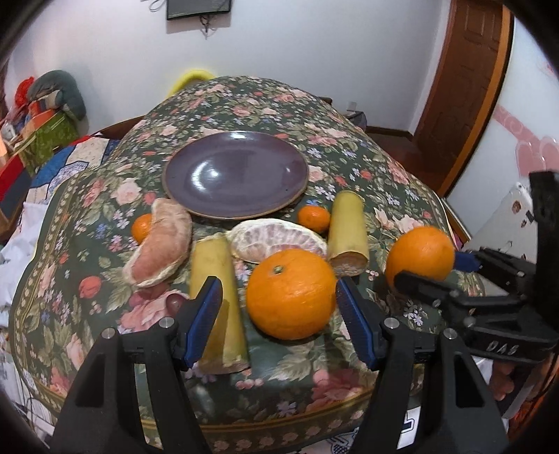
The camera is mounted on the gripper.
From where the picture was taken, the spot at pixel (428, 160) is about 171.6 centimeters away.
Measured from the camera, the spot at pixel (368, 117) sits behind the spot at pixel (100, 169) by 146.6 centimeters.
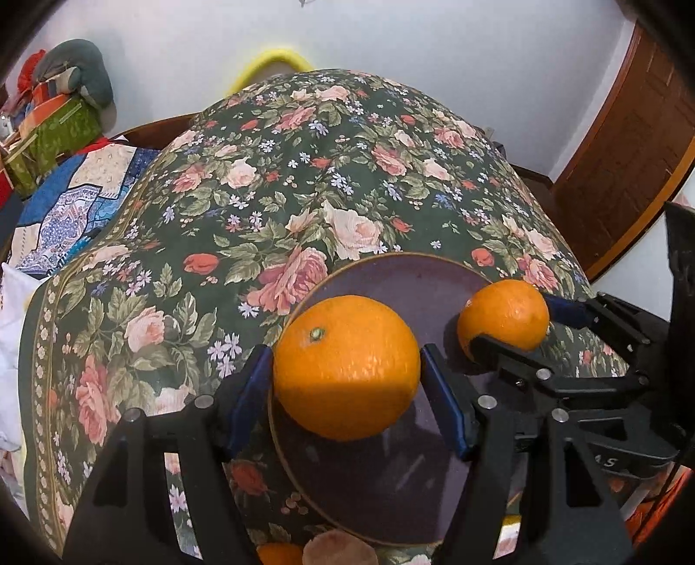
From where the picture was taken, the spot at pixel (185, 81) is about 81.3 centimeters away.
Measured from the camera, the spot at pixel (558, 156) sits behind the spot at pixel (483, 183) by 117.3 centimeters.
